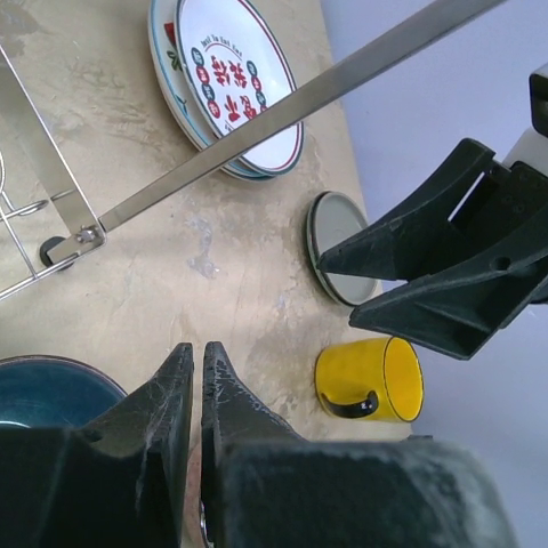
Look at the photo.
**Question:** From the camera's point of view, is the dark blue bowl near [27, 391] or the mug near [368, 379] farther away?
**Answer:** The mug.

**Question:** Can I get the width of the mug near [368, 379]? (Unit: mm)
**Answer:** 113mm.

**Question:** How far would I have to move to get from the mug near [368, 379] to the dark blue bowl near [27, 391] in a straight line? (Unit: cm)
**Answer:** 32cm.

